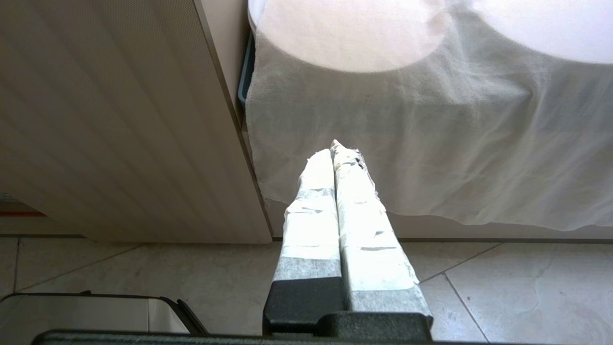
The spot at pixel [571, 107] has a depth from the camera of 33.5 cm.
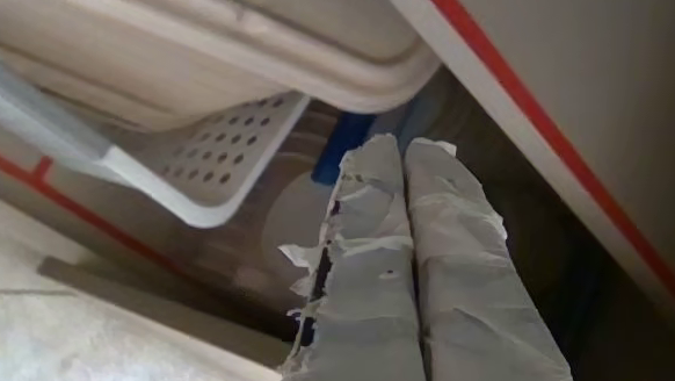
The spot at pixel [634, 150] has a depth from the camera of 33.7 cm.
